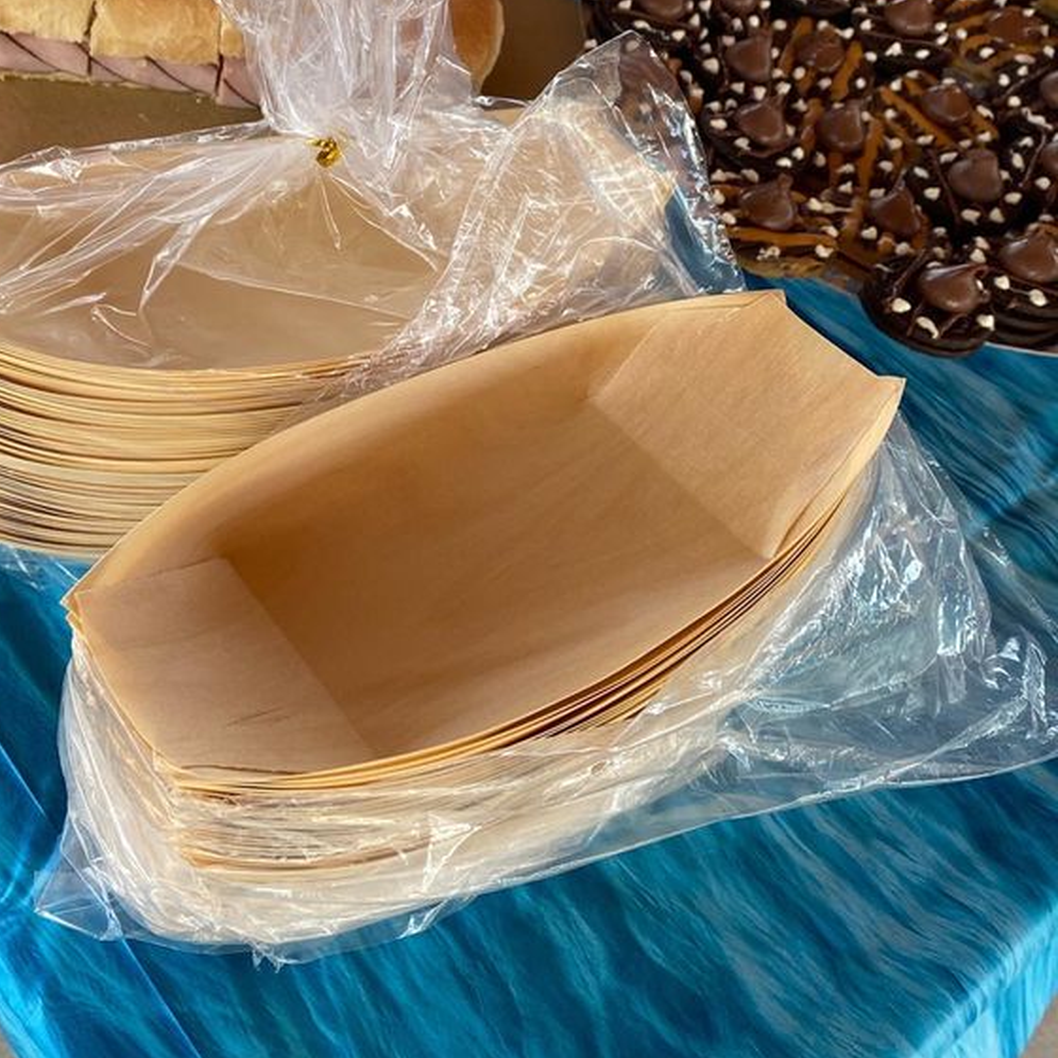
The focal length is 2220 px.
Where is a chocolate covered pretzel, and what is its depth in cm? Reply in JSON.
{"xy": [932, 303], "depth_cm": 75.8}
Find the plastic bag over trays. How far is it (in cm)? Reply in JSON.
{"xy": [276, 208], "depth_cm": 69.5}
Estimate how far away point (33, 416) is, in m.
0.633
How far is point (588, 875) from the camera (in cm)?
65.1
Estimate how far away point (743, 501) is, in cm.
64.2
